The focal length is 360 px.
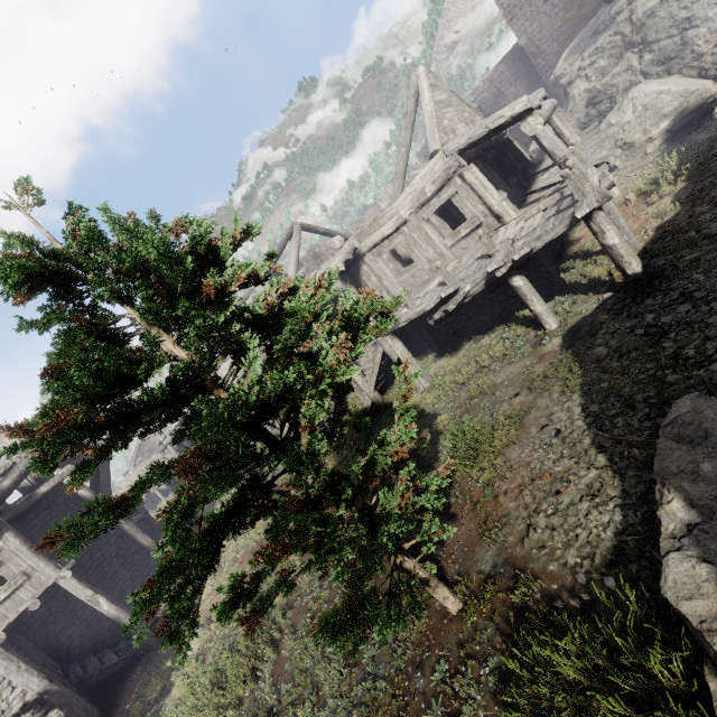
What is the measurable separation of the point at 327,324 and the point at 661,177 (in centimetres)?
1327

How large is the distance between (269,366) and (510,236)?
849 centimetres

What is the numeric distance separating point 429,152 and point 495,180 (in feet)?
9.92

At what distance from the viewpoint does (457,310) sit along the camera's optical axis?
44.2 ft

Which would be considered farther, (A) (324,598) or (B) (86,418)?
(A) (324,598)

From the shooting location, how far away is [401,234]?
12.9 meters

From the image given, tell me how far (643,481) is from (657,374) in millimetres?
2237

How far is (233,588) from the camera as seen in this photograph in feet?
16.6

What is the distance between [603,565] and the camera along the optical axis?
187 inches

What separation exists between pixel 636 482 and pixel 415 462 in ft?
17.7

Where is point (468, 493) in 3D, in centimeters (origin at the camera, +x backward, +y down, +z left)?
(-741, 279, -228)

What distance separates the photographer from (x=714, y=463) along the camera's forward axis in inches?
159

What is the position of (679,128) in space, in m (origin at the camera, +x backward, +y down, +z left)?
(-13.59, -8.72, -12.16)

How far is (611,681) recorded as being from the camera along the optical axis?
12.5 ft

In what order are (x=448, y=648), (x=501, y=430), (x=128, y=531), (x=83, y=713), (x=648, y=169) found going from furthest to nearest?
1. (x=128, y=531)
2. (x=648, y=169)
3. (x=83, y=713)
4. (x=501, y=430)
5. (x=448, y=648)

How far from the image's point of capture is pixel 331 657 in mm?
6879

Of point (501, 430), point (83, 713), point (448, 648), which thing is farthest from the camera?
point (83, 713)

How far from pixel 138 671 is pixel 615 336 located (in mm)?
18116

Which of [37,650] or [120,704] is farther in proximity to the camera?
[37,650]

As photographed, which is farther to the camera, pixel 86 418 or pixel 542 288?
pixel 542 288

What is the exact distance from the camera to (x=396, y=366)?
17.0ft

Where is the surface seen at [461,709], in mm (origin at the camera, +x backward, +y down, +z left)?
(-4664, 4569, -1334)

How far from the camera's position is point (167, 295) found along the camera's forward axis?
12.3 ft
